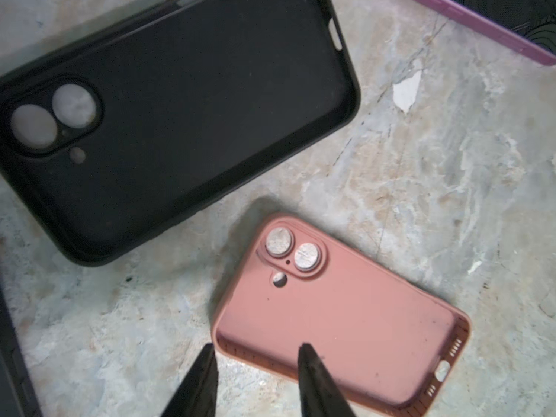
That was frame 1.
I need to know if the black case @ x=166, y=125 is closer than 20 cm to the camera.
Yes.
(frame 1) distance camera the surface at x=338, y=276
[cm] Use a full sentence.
The surface at x=338, y=276 lies at roughly 14.4 cm from the camera.
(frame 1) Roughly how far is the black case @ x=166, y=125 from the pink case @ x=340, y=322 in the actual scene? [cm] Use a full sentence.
The straight-line distance between the black case @ x=166, y=125 and the pink case @ x=340, y=322 is 13.5 cm.
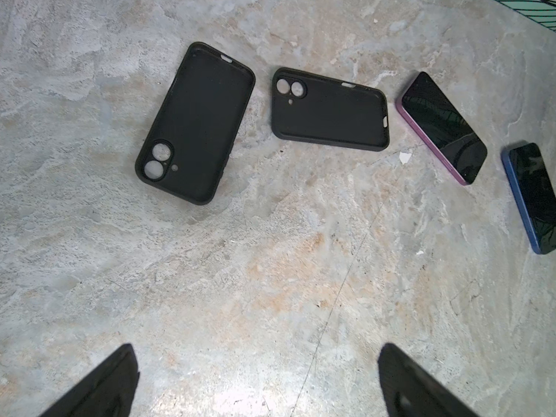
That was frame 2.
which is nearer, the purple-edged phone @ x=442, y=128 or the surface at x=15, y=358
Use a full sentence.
Of the purple-edged phone @ x=442, y=128 and the surface at x=15, y=358, nearest the camera position is the surface at x=15, y=358.
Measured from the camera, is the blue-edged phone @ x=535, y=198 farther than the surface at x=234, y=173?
Yes.
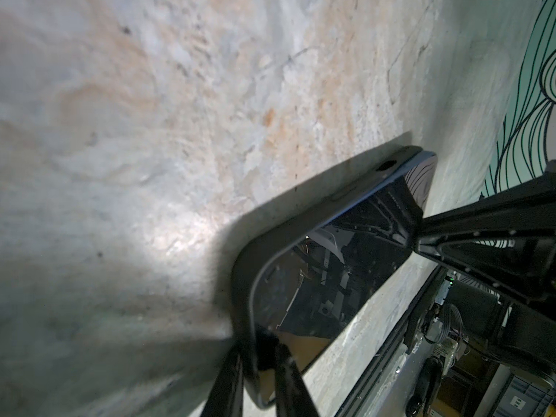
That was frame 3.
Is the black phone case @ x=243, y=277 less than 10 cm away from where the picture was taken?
Yes.
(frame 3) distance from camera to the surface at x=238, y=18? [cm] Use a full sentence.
In camera coordinates, the surface at x=238, y=18 has a depth of 6.0 cm.
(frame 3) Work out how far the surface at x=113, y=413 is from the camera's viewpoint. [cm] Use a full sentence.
The distance from the camera to the surface at x=113, y=413 is 6.2 cm.
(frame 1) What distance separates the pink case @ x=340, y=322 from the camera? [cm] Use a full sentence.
Measured from the camera, the pink case @ x=340, y=322 is 14.9 cm away.
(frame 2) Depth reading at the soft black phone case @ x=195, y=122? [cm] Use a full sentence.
The depth of the soft black phone case @ x=195, y=122 is 24.4 cm.
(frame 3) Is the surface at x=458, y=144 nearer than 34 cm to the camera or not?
Yes.
